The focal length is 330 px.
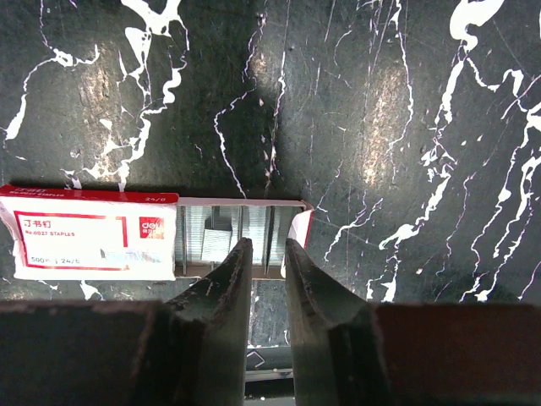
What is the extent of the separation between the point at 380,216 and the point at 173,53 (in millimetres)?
120

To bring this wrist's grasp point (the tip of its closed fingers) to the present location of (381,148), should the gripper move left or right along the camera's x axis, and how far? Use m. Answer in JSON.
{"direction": "right", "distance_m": 0.052}

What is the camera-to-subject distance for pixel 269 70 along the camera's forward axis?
13.1cm

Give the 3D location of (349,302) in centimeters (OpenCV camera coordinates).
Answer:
(1.8, 2.3, 7.8)

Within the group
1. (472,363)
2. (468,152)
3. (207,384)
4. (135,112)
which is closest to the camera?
(472,363)

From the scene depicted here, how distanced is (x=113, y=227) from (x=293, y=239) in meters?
0.076

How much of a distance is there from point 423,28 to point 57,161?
0.158 m

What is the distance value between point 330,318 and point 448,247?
5.83 inches

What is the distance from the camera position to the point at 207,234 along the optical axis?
0.486 ft

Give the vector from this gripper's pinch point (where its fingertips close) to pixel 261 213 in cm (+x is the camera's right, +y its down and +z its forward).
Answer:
(-0.4, -1.6, 0.2)

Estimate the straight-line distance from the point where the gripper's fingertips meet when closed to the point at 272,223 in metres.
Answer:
0.012

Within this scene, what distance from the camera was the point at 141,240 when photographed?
141 mm

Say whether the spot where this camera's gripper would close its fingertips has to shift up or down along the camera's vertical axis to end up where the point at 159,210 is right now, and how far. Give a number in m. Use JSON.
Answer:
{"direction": "up", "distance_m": 0.018}

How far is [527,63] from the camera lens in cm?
14.6

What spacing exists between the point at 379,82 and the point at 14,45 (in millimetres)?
137

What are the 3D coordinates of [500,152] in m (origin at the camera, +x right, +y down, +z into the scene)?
(0.113, -0.027, 0.163)

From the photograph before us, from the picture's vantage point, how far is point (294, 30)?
126 mm

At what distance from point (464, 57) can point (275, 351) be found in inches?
7.16

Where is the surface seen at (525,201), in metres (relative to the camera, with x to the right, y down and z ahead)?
(0.138, -0.003, 0.179)

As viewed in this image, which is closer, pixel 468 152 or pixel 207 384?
pixel 207 384

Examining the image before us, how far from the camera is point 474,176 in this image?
0.548ft

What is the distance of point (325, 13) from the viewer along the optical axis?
125mm

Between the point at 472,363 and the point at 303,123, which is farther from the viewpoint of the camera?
the point at 303,123

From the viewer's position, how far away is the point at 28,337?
0.032m

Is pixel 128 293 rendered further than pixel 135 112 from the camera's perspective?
Yes

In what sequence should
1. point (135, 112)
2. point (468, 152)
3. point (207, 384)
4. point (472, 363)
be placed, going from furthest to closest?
1. point (468, 152)
2. point (135, 112)
3. point (207, 384)
4. point (472, 363)

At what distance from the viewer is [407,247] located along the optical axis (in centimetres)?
18.0
